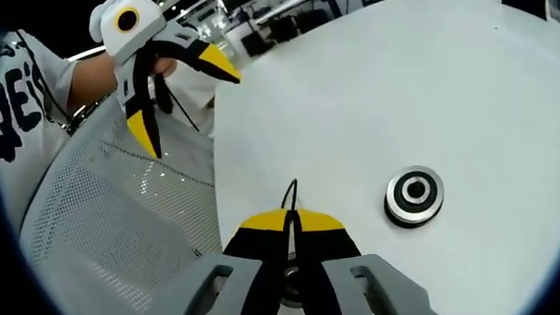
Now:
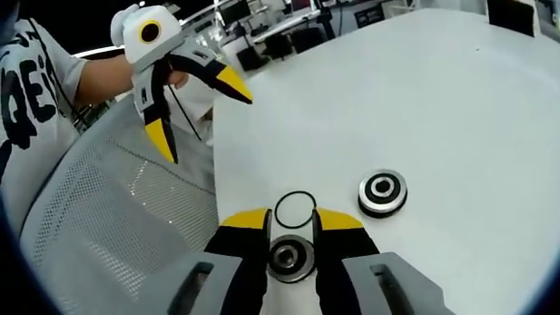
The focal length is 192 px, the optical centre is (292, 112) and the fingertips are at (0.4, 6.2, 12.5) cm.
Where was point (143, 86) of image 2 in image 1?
[125, 78]
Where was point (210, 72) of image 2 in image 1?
[192, 53]
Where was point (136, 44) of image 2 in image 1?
[114, 34]
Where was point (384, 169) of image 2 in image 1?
[415, 166]
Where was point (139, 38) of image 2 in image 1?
[116, 28]
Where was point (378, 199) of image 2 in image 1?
[410, 206]
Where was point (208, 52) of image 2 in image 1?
[191, 33]
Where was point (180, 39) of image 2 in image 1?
[161, 24]
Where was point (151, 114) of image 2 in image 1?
[132, 107]
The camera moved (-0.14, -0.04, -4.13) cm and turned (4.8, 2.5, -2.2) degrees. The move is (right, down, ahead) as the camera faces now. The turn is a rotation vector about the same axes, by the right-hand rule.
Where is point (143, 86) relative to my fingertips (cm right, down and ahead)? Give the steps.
In image 1: (125, 78)
Lens distortion: too large to triangulate
Estimated depth ~ 17.1 cm
Right of the camera ~ -17.2 cm
Down from the camera ~ -3.0 cm
Offset = (right, down, depth) - fingertips = (-17.2, -3.0, 17.1) - (0.4, 6.2, 12.5) = (-17.6, -9.2, 4.6) cm
Would the fingertips close on that exact spot? no
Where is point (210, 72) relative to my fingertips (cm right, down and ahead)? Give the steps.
In image 1: (192, 53)
Lens distortion: too large to triangulate
Estimated depth ~ 19.0 cm
Right of the camera ~ -8.9 cm
Down from the camera ~ -4.4 cm
Offset = (right, down, depth) - fingertips = (-8.9, -4.4, 19.0) - (0.4, 6.2, 12.5) = (-9.3, -10.6, 6.5) cm
Would the fingertips close on that exact spot? no
